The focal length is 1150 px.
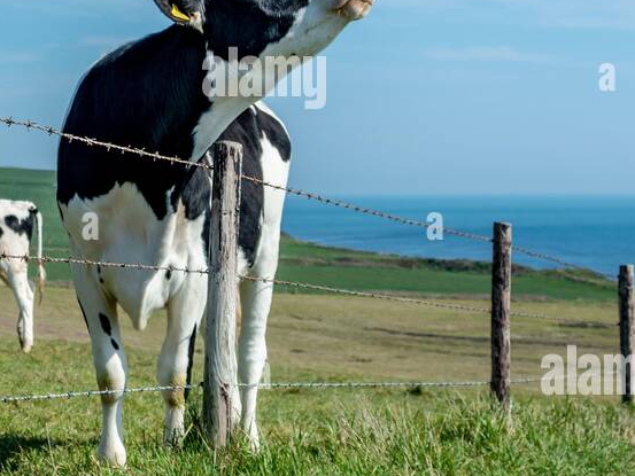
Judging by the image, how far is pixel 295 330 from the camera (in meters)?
34.9

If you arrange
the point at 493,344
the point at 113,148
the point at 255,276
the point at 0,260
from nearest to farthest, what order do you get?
the point at 113,148 < the point at 255,276 < the point at 493,344 < the point at 0,260

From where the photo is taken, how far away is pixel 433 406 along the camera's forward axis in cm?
1208

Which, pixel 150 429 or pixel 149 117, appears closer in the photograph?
pixel 149 117

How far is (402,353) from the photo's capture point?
32.4m

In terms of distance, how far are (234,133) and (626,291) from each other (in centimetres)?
654

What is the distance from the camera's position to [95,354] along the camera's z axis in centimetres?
714

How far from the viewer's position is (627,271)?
13178 millimetres

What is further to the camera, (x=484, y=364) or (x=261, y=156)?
(x=484, y=364)

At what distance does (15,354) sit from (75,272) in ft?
30.4

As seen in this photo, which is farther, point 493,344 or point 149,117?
point 493,344

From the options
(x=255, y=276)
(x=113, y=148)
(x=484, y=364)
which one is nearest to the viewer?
(x=113, y=148)

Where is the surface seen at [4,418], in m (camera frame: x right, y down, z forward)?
(-2.44, 1.40, 9.02)

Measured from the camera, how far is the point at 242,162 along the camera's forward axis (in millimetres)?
8499

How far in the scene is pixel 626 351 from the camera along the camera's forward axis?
13.5m

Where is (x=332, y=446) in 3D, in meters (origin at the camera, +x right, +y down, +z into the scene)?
(0.09, 1.27, 7.21)

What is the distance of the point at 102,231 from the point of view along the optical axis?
7070 mm

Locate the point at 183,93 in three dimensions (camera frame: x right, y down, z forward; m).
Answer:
(-0.82, -0.88, 6.95)

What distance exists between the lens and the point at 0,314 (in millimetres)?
24265

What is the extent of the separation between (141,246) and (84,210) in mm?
434

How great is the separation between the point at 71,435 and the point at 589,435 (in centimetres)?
375

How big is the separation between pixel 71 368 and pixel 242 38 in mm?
8449

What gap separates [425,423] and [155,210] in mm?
2539
